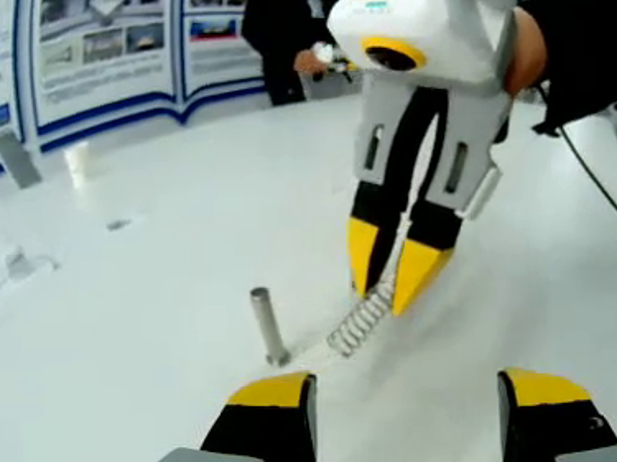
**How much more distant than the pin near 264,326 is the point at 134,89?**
around 1.606 m

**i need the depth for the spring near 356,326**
around 0.174 m

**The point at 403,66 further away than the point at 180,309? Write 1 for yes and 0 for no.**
0

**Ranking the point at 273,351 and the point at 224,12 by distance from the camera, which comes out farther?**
the point at 224,12

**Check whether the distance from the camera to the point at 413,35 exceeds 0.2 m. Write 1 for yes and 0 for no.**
0

